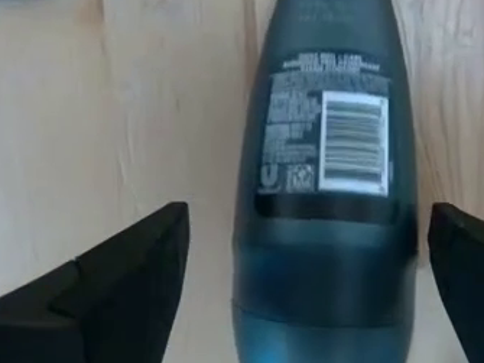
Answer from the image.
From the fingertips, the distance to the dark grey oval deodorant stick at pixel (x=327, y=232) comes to 1.1 cm.
